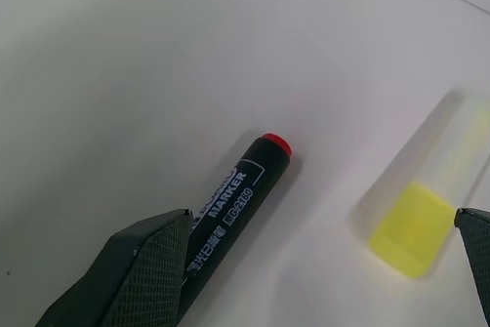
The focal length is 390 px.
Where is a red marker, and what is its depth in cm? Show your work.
Location: (224, 214)
Opposite edges: (201, 212), (237, 237)
Apparent size = sqrt((237 - 201)**2 + (237 - 212)**2) = 44 px
Physical size ~ 1.7 cm
Depth = focal length * physical size / apparent size = 390 * 1.7 / 44 = 15.1 cm
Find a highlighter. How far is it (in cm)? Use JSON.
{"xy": [428, 204], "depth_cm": 18.0}
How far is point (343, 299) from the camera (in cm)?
15.5
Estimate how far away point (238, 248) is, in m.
0.16
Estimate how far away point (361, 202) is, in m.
0.18
